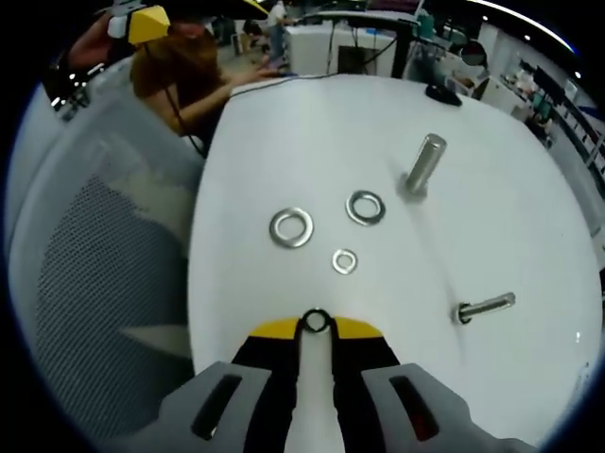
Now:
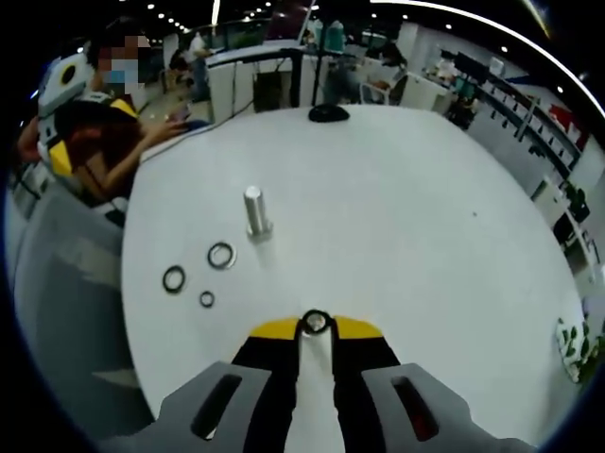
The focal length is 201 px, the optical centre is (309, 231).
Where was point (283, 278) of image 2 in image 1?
[435, 253]
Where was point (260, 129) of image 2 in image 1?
[378, 90]
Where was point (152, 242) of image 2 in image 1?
[251, 175]
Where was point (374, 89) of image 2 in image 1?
[459, 85]
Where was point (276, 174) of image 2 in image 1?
[410, 136]
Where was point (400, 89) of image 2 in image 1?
[480, 90]
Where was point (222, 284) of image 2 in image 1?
[363, 246]
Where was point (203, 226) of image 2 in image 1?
[332, 170]
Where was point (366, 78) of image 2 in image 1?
[451, 73]
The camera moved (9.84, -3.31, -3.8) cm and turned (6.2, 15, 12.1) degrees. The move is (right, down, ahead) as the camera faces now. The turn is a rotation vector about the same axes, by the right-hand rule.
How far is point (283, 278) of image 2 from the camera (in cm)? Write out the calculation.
Match in image 1: (435, 253)
Lens distortion: too large to triangulate
Depth ≈ 20.8 cm
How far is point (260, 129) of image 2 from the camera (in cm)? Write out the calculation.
Match in image 1: (378, 90)
Lens distortion: too large to triangulate
Depth ≈ 39.5 cm
